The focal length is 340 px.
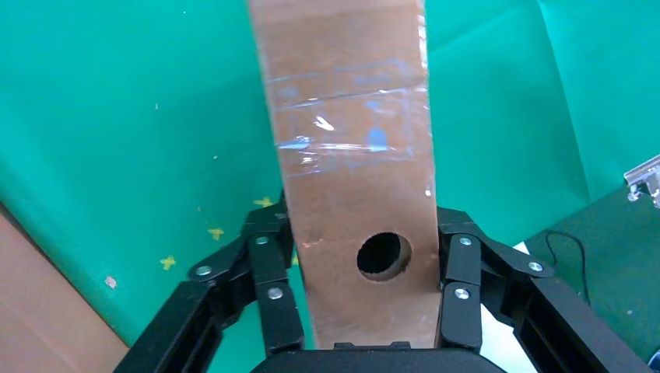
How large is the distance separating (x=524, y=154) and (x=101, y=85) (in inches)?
17.45

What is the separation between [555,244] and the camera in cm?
46.5

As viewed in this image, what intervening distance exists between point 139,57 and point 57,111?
83 millimetres

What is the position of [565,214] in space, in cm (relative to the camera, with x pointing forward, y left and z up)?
(44.9, -31.4, -3.1)

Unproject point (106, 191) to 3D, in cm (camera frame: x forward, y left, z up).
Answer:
(31.0, 20.7, -0.1)

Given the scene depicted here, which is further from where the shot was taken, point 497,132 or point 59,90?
point 497,132

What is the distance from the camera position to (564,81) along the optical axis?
0.383 m

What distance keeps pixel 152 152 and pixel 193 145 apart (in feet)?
0.121

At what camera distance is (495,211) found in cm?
42.0

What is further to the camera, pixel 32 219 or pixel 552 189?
pixel 552 189

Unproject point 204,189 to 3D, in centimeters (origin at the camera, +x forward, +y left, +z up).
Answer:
(33.0, 12.3, 0.1)

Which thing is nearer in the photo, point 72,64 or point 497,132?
point 72,64

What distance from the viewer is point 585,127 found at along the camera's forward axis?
409 mm

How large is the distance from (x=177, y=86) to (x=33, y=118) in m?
0.117

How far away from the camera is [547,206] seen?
17.21 inches

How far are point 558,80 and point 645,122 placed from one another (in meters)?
0.153

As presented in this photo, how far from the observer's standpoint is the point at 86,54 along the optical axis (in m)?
0.273

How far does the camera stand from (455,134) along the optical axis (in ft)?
1.230

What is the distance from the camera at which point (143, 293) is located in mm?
350

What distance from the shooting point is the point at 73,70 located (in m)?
0.274

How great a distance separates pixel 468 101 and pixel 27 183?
43.0 centimetres
